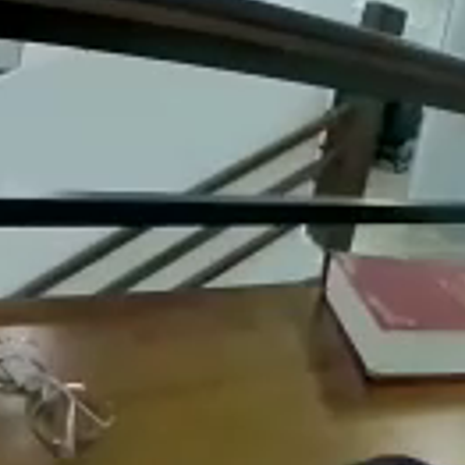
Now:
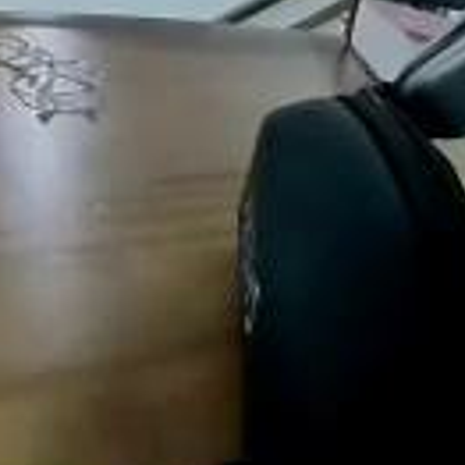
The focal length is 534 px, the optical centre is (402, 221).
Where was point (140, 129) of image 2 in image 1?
out of view
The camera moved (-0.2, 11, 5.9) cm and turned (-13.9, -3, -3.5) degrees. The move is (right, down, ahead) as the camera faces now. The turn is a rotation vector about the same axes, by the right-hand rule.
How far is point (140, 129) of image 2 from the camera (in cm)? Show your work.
Match in image 1: out of view, so can't triangulate
Depth ≈ 24.6 cm
